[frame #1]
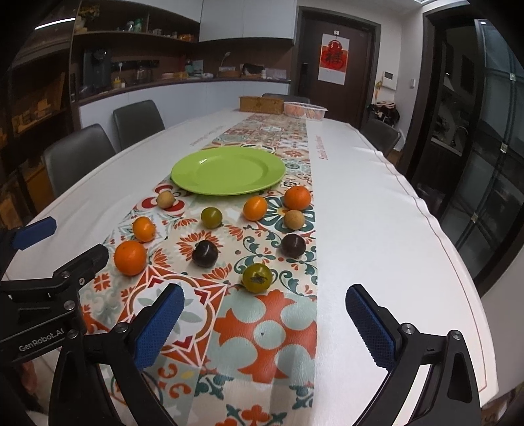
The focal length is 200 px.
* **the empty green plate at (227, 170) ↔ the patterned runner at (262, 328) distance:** 12.1 inches
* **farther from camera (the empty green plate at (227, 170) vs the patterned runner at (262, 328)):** the empty green plate
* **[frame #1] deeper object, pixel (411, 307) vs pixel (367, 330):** pixel (411, 307)
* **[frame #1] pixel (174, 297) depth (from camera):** 3.8 inches
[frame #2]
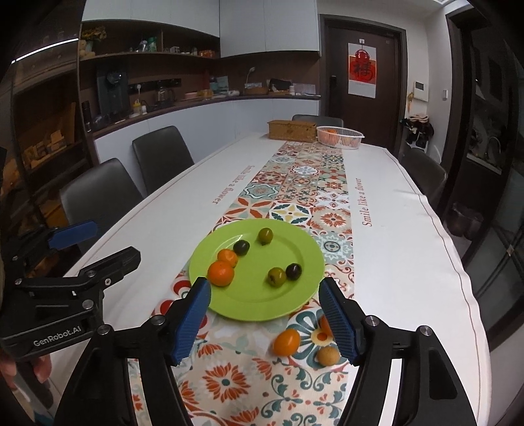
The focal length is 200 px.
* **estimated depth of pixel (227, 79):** 75.6 inches
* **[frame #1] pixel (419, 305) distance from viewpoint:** 7.1 inches
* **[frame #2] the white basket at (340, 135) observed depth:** 33.7 inches
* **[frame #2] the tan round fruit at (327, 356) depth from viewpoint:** 7.5 inches
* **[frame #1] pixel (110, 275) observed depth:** 7.2 inches
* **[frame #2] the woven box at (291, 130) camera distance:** 39.1 inches
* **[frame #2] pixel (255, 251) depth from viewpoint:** 14.2 inches
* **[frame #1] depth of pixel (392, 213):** 13.0 inches
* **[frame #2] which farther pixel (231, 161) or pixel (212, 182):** pixel (231, 161)
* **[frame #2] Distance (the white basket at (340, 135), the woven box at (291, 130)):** 10.7 inches
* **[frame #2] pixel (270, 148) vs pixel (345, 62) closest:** pixel (270, 148)
